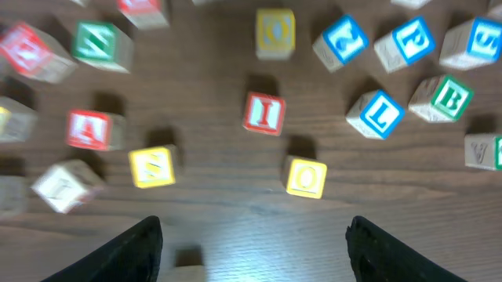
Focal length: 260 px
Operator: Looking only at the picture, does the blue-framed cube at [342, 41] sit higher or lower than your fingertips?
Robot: Higher
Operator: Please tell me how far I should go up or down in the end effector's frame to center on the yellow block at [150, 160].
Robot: Down 3.2 centimeters
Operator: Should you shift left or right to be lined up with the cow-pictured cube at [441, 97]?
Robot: Right
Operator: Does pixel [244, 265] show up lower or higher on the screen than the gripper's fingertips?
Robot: Lower
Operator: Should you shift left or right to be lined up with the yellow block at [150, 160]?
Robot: Left
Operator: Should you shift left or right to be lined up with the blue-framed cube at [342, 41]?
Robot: Right
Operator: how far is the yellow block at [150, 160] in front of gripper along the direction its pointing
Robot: 10.7 centimeters
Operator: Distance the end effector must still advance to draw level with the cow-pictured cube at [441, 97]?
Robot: 14.0 centimeters
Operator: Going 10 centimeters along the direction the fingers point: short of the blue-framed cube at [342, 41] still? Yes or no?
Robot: Yes
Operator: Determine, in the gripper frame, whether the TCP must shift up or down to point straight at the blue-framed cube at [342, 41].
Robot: Up
